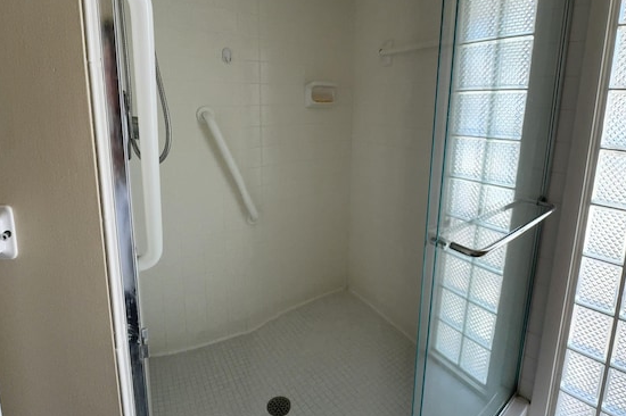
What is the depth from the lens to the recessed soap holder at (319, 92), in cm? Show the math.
Opposite edges: (305, 94), (336, 94)
Real size parallel to the image plane ~ 18.7 cm
Size in pixels = 336 - 305 = 31 px
Focal length ~ 330 px
Distance = focal length * real size / size in pixels = 330 * 18.7 / 31 = 199.1 cm
